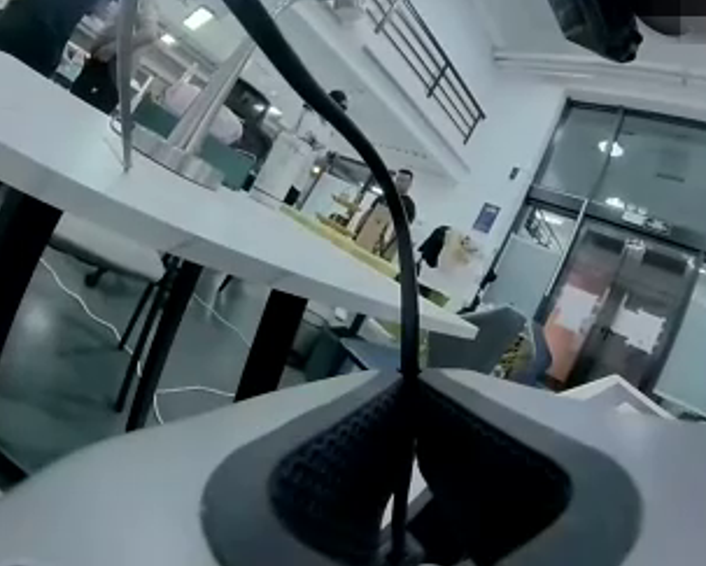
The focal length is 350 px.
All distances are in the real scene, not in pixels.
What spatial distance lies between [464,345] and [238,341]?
1.220 meters

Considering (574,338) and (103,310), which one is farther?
(574,338)

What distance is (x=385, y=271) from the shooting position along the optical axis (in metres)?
1.613

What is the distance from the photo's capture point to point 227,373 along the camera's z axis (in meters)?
1.517

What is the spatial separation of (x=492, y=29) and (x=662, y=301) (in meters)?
4.679

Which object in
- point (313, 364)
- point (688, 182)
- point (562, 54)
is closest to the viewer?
point (313, 364)

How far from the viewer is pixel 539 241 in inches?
175.30

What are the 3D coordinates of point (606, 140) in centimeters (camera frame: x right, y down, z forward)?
(367.5, -194.1, 401.1)

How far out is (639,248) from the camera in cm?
354.4

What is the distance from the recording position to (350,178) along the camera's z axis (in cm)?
599.6

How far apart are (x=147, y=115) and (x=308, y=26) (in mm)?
3075

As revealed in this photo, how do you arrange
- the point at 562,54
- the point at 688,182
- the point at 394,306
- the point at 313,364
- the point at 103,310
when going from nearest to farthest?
the point at 394,306
the point at 103,310
the point at 313,364
the point at 688,182
the point at 562,54

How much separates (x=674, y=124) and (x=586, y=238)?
2.210 m

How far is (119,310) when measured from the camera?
4.793 feet

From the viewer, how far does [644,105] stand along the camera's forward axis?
3.550 m

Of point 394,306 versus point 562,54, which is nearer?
point 394,306

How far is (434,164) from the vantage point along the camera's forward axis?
4910mm

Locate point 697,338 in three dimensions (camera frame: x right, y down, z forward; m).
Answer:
(3.833, 0.862, 2.975)

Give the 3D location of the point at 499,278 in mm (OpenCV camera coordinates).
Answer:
(2055, -16, 4734)

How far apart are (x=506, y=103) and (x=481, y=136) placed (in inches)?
28.71

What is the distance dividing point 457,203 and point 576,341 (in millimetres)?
2589

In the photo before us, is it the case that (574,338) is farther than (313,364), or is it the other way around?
(574,338)

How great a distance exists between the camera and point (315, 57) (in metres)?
3.369
